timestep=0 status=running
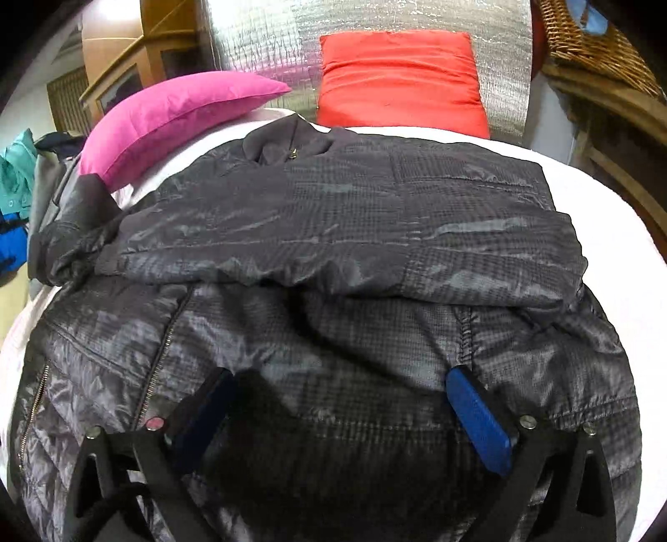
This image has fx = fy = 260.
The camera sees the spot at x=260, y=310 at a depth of 13.3 centimetres.
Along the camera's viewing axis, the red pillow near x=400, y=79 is 41.0 centimetres out.
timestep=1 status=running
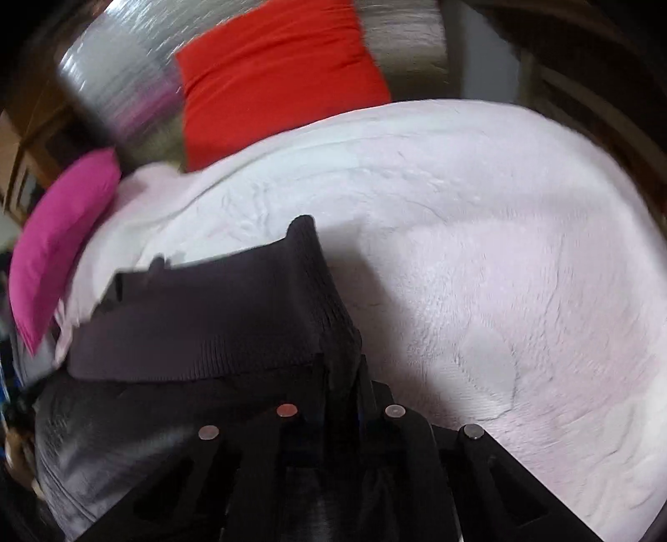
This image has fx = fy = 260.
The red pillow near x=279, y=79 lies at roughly 31.1 centimetres from the camera.
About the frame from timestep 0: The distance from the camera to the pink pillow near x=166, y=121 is 25.4 centimetres.
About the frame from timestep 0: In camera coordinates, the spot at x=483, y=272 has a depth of 10.5 centimetres.
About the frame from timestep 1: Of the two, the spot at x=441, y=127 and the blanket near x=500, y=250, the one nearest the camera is the blanket near x=500, y=250.
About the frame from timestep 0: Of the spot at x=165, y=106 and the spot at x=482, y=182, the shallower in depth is the spot at x=482, y=182.
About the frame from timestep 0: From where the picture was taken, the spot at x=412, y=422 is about 8.8 centimetres away.
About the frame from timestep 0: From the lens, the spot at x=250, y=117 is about 35.1 centimetres away.
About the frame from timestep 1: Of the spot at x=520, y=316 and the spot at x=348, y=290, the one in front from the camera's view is the spot at x=520, y=316.
